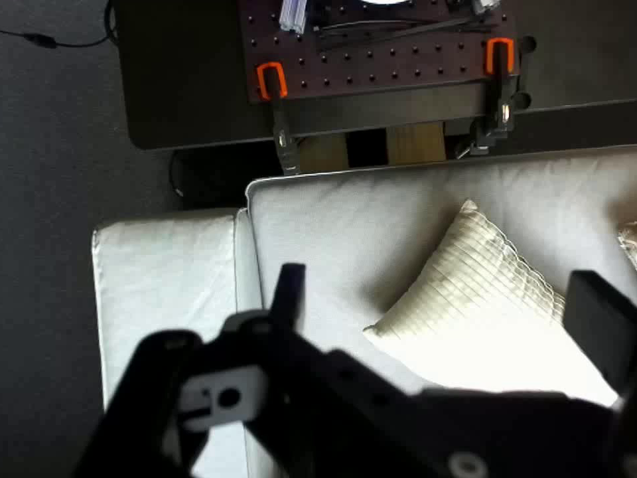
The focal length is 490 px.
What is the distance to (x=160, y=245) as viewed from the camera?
84.8cm

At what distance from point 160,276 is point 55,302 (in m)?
0.826

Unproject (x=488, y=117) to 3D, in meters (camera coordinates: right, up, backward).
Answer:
(0.272, 0.193, -0.768)

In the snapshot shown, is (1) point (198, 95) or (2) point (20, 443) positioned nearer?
(1) point (198, 95)

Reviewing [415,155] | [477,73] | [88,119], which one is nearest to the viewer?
[477,73]

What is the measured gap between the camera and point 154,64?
774mm

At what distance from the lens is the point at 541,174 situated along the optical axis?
86.9 centimetres

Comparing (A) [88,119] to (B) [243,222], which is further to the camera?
(A) [88,119]

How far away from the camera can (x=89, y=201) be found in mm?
1464

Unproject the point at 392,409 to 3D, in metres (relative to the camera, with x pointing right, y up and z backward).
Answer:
(0.013, -0.029, -0.082)

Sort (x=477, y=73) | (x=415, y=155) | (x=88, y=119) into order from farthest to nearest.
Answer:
1. (x=88, y=119)
2. (x=415, y=155)
3. (x=477, y=73)

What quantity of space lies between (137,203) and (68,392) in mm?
610

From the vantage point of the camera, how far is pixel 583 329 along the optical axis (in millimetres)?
146

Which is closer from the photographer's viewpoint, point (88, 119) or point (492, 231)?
point (492, 231)

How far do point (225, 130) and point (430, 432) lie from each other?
745mm

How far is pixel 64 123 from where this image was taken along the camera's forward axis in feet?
4.794

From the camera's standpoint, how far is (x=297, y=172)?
34.30 inches

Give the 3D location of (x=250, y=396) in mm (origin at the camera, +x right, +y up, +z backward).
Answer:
(-16, -38, -118)

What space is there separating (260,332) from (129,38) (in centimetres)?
79.3

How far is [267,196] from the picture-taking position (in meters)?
0.903

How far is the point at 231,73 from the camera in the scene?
0.769 meters

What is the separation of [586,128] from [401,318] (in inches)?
39.55

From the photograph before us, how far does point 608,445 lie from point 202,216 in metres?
0.830
